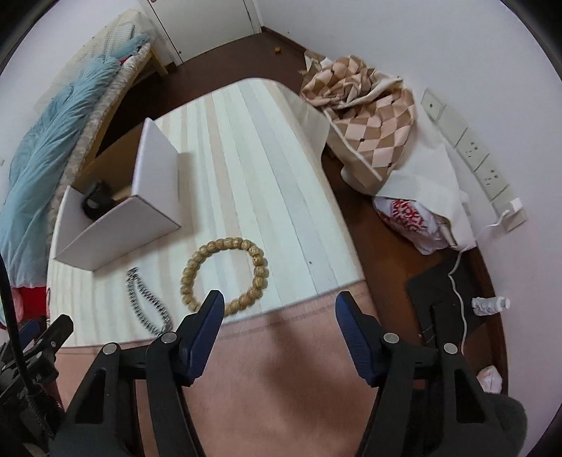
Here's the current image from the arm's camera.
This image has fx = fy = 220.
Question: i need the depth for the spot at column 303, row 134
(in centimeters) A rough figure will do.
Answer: 23 centimeters

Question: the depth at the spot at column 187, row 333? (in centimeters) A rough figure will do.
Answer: 8 centimeters

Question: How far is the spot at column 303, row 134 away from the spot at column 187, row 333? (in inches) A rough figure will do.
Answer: 9 inches

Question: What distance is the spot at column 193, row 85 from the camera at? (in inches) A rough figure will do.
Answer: 47 inches

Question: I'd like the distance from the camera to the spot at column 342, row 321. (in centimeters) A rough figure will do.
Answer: 10 centimeters

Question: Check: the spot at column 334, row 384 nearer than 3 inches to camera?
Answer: no

